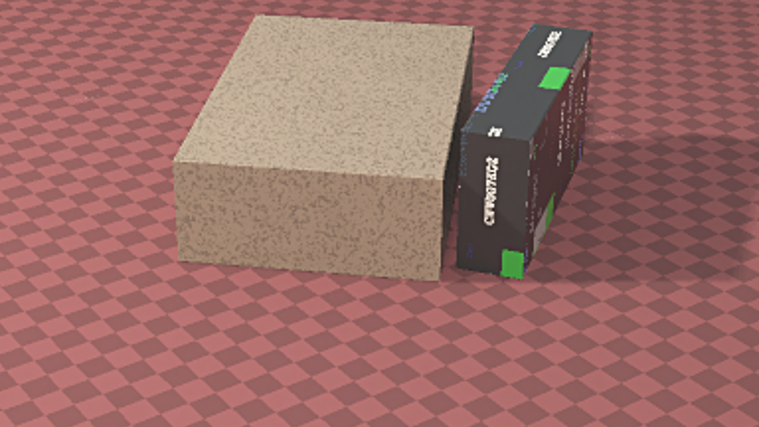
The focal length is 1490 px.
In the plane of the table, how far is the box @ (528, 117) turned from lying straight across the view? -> roughly 72 degrees
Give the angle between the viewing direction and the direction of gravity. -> roughly 62 degrees
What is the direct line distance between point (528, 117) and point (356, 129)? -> roughly 0.092 m
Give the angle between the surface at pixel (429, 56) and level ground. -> roughly 0 degrees
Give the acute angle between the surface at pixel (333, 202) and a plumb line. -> roughly 0 degrees
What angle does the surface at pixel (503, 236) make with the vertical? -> roughly 0 degrees
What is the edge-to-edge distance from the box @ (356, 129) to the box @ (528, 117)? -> roughly 0.007 m
